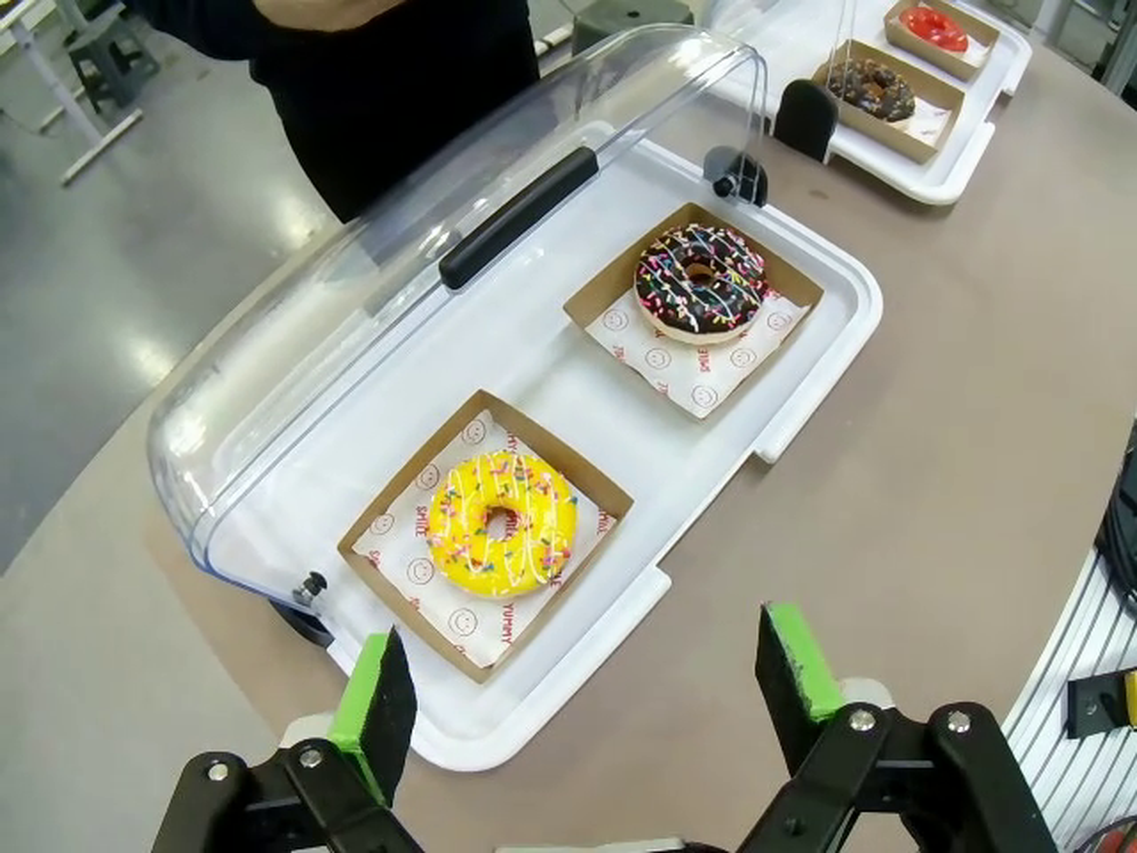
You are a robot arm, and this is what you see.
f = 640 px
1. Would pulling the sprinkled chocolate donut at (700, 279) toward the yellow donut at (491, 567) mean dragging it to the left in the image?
yes
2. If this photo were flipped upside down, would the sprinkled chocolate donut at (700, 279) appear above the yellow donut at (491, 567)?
no
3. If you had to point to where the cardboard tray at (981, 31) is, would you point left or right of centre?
right
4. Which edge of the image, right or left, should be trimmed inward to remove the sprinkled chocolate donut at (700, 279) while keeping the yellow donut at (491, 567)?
right
